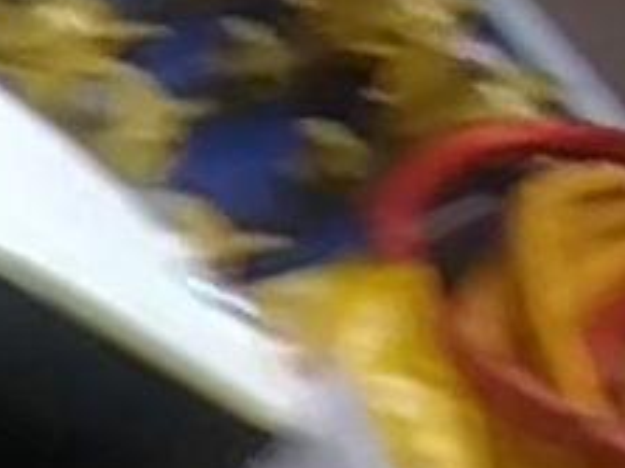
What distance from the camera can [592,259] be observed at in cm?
88.2

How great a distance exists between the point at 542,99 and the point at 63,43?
0.256m

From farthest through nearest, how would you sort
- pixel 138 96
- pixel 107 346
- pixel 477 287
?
pixel 138 96, pixel 477 287, pixel 107 346

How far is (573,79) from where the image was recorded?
1063mm

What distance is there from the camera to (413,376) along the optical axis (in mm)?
740

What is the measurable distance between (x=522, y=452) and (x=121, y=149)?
12.50 inches

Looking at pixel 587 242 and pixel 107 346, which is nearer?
pixel 107 346

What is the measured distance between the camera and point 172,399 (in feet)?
0.692

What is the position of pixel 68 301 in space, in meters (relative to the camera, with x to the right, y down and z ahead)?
(-0.026, 0.007, 0.204)

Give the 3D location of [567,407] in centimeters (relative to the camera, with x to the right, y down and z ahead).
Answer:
(10.3, 7.0, 75.9)

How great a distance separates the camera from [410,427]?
725 millimetres

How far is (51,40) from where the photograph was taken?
3.357 feet

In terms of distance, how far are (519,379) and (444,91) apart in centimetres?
25.1

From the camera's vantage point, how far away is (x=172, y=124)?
99.7cm

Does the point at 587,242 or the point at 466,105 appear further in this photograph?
the point at 466,105

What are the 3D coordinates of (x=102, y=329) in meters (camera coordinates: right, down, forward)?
(-0.022, 0.010, 0.206)

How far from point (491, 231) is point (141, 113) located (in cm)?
22.7

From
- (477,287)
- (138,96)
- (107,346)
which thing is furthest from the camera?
(138,96)

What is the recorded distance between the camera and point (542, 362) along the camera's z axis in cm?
80.7

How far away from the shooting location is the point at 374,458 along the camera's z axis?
26.93 inches

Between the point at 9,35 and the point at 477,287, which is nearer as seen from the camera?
the point at 477,287

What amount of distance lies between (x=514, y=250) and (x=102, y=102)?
24.3 cm
